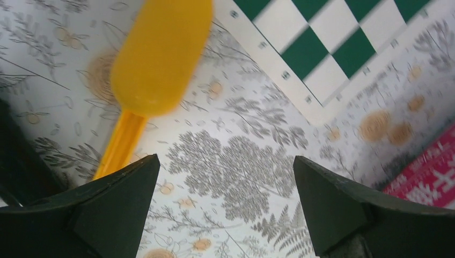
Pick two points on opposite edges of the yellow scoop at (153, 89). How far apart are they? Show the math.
Actual span ≈ 5.4 cm
Edge pixels: (111, 71), (179, 101)
Apparent span = √((179 − 111)² + (101 − 71)²) = 74 px
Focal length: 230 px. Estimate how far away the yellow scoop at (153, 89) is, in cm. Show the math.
Distance = focal length × actual span ÷ apparent span = 230 × 5.4 ÷ 74 = 16.8 cm
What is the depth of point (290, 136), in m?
0.25
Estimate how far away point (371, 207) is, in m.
0.07
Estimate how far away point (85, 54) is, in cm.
18.6
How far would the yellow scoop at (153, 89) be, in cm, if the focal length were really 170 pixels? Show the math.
Distance = focal length × actual span ÷ apparent span = 170 × 5.4 ÷ 74 = 12.4 cm
